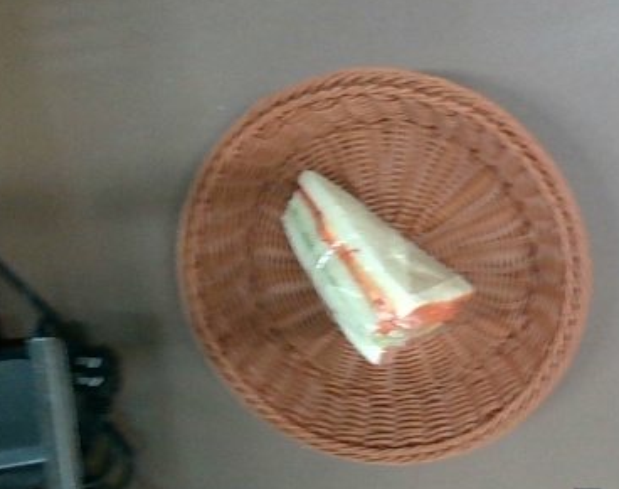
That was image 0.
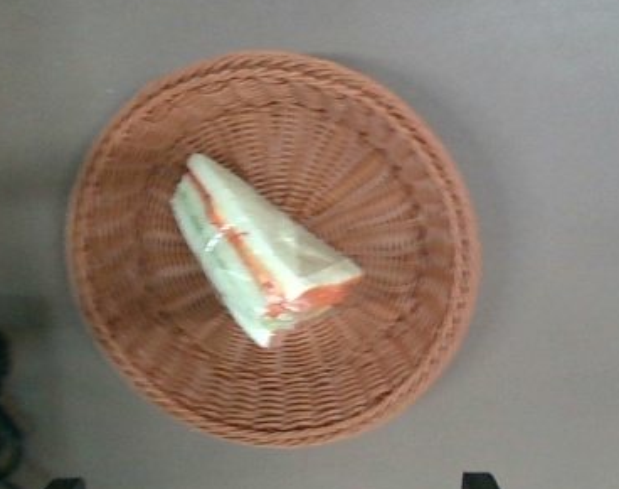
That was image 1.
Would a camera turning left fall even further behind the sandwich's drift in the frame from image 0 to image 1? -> no
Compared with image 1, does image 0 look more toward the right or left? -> left
